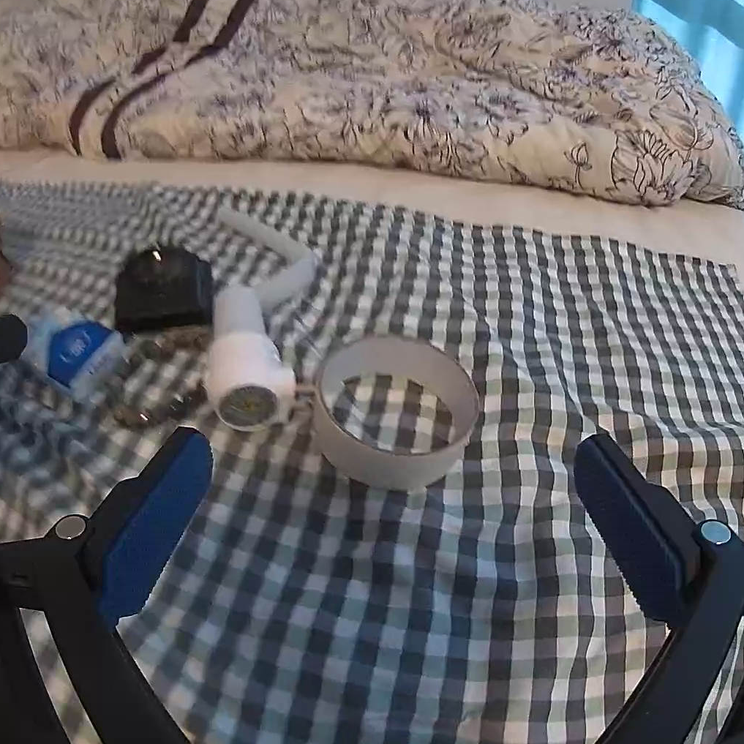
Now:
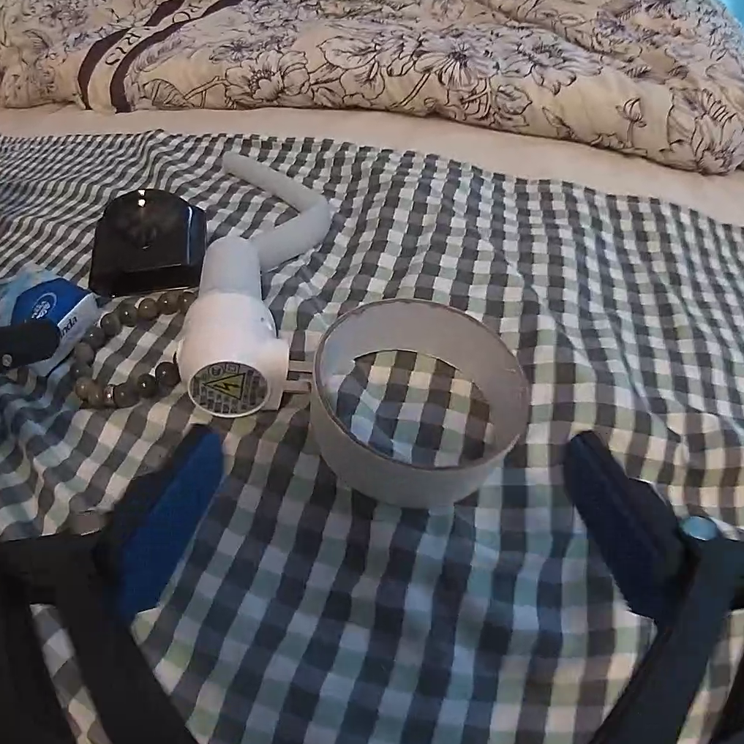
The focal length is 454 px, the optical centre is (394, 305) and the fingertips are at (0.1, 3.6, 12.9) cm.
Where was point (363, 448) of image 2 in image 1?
[357, 442]
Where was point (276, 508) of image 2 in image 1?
[290, 496]
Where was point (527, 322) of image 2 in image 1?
[480, 348]
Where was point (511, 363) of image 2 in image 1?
[467, 381]
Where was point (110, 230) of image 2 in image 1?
[130, 281]
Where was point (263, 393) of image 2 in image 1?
[275, 410]
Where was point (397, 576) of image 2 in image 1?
[386, 539]
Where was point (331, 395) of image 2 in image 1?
[328, 408]
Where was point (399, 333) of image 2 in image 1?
[378, 361]
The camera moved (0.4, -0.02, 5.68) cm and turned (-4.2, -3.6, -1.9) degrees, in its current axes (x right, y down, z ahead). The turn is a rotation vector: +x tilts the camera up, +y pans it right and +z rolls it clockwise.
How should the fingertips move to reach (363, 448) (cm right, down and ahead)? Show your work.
Match in image 1: (357, 442)
Lens distortion: small
Without the rotation = (357, 442) rotated by (4.2, 3.6, 1.9) degrees = (382, 405)
Disparity in y = 405 − 448 = -43 px
Pixels from centre = 405 − 305 = 100 px
Depth = (focal length × move down − pixels from centre × move ahead) / disparity = (454 × (-0.02) − 100 × 5.68) / (-43) = (-9.08 − 568) / (-43) = -577.08 / (-43) = 13.4 cm
Right of the camera ≈ -0.9 cm
Down from the camera ≈ 4.4 cm
From the fingertips = (right, down, depth) − fingertips = (-0.9, 4.4, 13.4) − (0.1, 3.6, 12.9) = (-1.0, 0.8, 0.5) cm
Would closing now pinch that exact spot? yes
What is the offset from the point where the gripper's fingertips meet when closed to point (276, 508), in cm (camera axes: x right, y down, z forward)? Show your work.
Match in image 1: (290, 496)
Lens distortion: large, but it mostly cancels out here
Without the rotation = (290, 496) rotated by (4.2, 3.6, 1.9) degrees = (317, 453)
Disparity in y = 453 − 508 = -55 px
Pixels from centre = 453 − 305 = 148 px
Depth = (focal length × move down − pixels from centre × move ahead) / disparity = (454 × (-0.02) − 148 × 5.68) / (-55) = (-9.08 − 840.64) / (-55) = -849.72 / (-55) = 15.4 cm
Right of the camera ≈ -4.4 cm
Down from the camera ≈ 7.7 cm
From the fingertips = (right, down, depth) − fingertips = (-4.4, 7.7, 15.4) − (0.1, 3.6, 12.9) = (-4.5, 4.1, 2.5) cm
Would closing now pinch that exact spot? no
